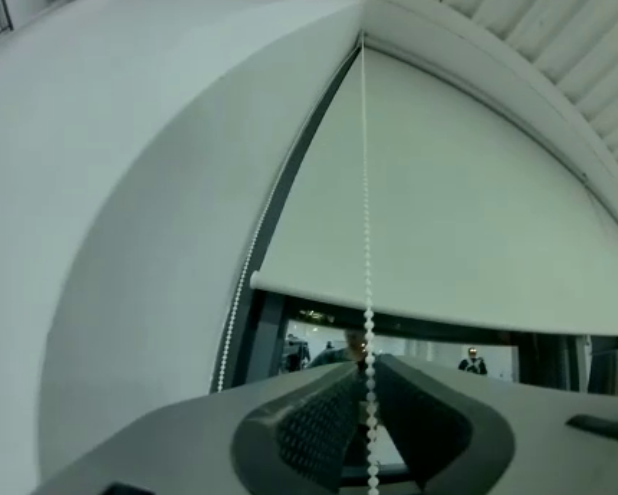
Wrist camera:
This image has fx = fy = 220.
<question>Give an estimate of the distance between the surface at (503, 232) and the surface at (351, 166).
1) 14.3 in
2) 7.2 in</question>
<answer>1</answer>
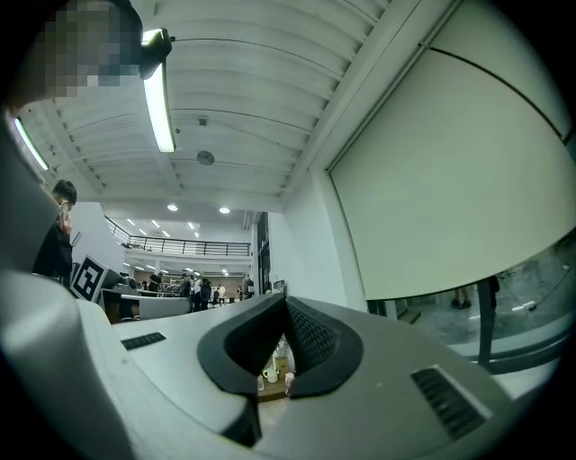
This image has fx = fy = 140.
<question>Give an estimate of the distance between the surface at (299, 108) and the surface at (195, 197).
1) 73.8 in
2) 40.7 in</question>
<answer>1</answer>
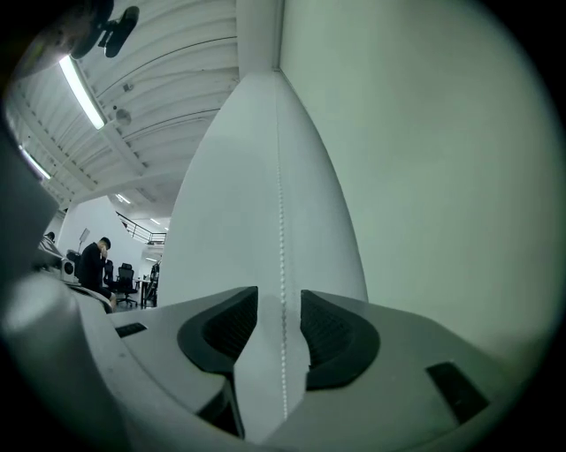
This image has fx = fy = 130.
<question>Give an estimate of the distance between the surface at (205, 112) and the surface at (174, 129).
1) 28.6 in
2) 47.2 in
3) 17.3 in</question>
<answer>3</answer>
